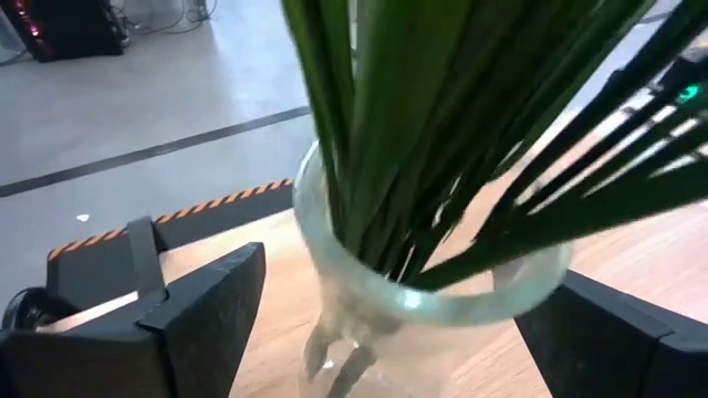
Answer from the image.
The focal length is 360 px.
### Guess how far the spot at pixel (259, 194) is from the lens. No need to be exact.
approx. 5 feet

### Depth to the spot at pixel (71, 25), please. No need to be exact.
approx. 7 feet

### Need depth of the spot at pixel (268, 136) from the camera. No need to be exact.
approx. 6 feet

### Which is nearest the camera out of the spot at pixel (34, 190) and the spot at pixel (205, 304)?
the spot at pixel (205, 304)

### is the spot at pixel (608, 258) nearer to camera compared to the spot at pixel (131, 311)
no

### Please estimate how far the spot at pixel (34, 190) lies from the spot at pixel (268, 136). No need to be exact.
approx. 3 feet

